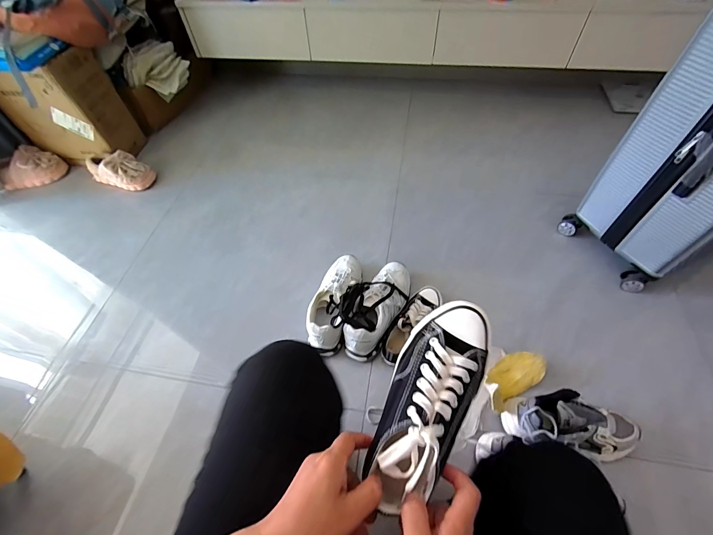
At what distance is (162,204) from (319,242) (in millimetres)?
636

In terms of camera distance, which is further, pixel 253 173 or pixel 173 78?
pixel 173 78

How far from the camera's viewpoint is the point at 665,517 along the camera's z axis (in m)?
0.646

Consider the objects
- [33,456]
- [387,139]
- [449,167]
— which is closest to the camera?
[33,456]

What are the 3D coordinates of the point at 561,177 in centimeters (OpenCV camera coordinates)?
(76.3, -33.5, 124.0)

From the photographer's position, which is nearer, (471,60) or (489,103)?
(471,60)

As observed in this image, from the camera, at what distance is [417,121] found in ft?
4.969

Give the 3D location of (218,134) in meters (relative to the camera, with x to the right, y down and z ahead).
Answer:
(-0.669, -0.647, 1.614)

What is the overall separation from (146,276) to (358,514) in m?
1.112

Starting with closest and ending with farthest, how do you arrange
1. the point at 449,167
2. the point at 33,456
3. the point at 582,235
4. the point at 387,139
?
the point at 33,456 → the point at 582,235 → the point at 449,167 → the point at 387,139

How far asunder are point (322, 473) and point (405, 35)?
1533 millimetres

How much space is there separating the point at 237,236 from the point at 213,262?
0.362 ft

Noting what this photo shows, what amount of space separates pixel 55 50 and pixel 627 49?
2115 mm

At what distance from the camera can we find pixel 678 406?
2.541 ft

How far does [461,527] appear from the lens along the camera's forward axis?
28.4cm

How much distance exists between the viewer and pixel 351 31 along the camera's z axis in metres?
1.353

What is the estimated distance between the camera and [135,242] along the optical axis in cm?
114.6

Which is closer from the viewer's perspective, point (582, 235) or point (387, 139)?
point (582, 235)

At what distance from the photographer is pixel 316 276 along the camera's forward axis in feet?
3.282

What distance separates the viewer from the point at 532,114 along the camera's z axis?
152.6 cm

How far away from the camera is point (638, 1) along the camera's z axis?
120.6cm

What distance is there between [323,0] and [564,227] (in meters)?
1.213

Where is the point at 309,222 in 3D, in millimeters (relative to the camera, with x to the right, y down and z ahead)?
(-156, -148, 1101)
